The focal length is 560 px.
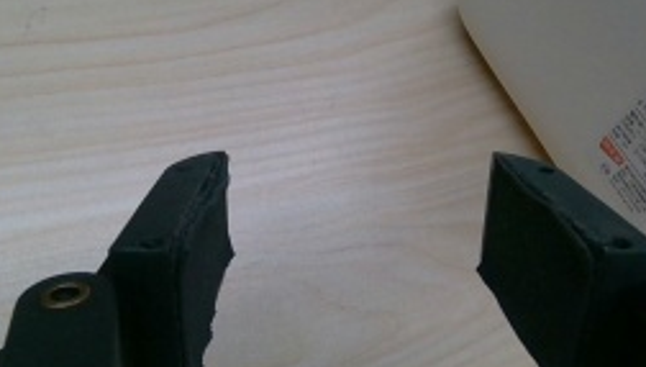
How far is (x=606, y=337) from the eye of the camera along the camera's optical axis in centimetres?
7.7

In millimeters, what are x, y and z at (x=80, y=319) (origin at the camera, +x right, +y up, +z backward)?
(-28, -16, -65)

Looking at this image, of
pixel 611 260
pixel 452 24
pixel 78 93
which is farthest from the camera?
pixel 452 24

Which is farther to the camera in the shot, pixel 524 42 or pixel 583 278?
pixel 524 42

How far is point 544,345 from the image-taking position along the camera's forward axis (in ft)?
0.283

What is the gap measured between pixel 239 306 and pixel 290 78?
93 millimetres

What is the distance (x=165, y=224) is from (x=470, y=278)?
0.429 feet

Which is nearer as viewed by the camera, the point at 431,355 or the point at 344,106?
the point at 431,355

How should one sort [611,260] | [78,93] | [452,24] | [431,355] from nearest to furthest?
[611,260] < [431,355] < [78,93] < [452,24]

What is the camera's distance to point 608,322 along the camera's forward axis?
76 mm

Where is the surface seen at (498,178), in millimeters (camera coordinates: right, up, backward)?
(31, 1, -100)

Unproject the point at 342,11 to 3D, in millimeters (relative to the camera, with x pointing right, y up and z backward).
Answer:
(8, 75, -240)

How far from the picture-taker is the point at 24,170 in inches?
7.01

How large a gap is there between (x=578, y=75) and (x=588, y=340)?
12.5 centimetres

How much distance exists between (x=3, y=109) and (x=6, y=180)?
3.0cm

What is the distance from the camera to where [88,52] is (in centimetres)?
20.7

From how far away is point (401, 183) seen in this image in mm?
199

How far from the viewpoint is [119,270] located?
73mm

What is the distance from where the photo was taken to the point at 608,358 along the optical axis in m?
0.078

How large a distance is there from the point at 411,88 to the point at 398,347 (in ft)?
0.339

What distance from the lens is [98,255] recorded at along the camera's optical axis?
16.8 cm

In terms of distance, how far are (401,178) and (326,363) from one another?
7.1 centimetres

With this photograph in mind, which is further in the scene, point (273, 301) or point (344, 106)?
point (344, 106)
